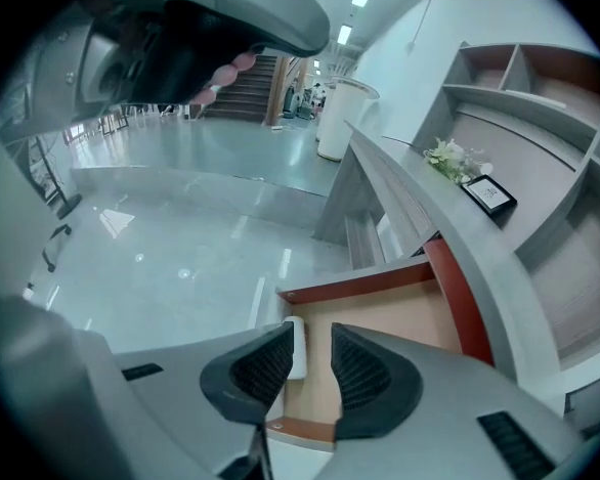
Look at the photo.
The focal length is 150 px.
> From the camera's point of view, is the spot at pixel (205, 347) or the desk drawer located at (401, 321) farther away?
the desk drawer located at (401, 321)
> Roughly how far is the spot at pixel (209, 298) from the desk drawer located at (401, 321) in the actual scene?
774 millimetres
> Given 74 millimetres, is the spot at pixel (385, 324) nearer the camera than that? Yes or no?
no
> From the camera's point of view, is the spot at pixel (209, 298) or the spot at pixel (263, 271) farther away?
the spot at pixel (263, 271)
